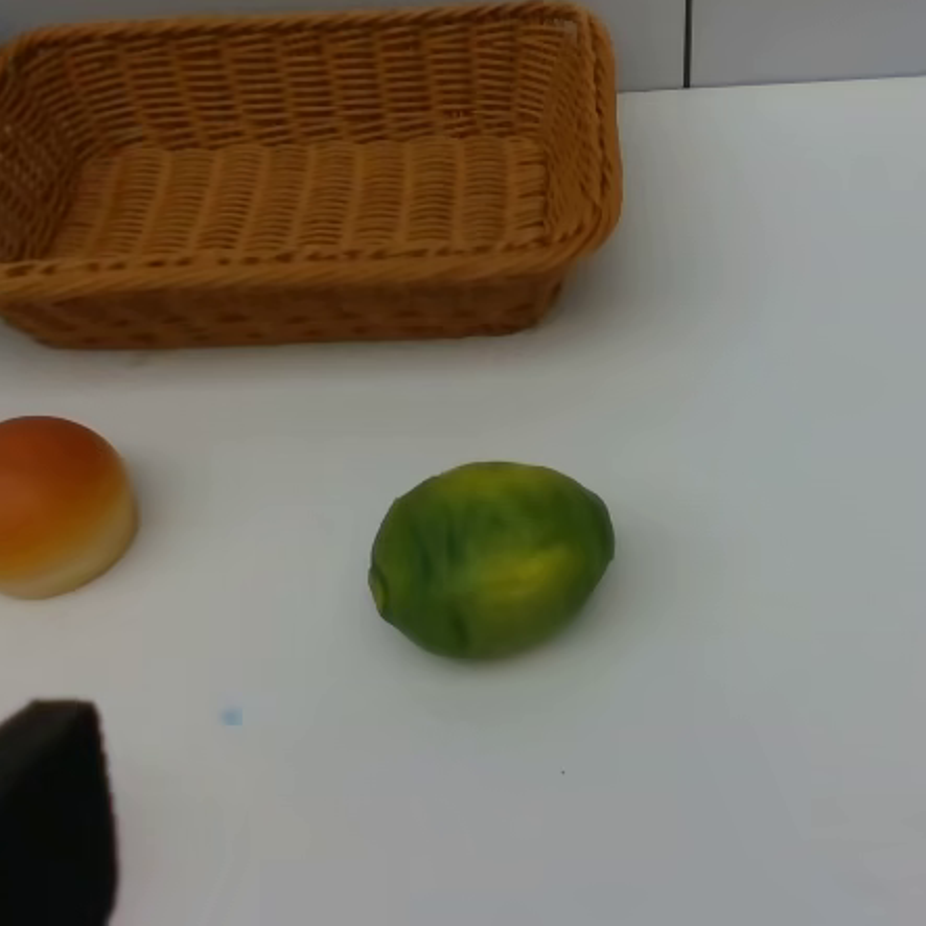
Swiping on a touchscreen showing this image from the green fruit at (492, 559) straight over to the red-yellow fruit at (36, 504), would the swipe go left or right? left
A speaker who always confuses left and right asks for 'the left one' of the green fruit at (492, 559) and the red-yellow fruit at (36, 504) in this picture. Which do they actually want, the red-yellow fruit at (36, 504) or the green fruit at (492, 559)? the green fruit
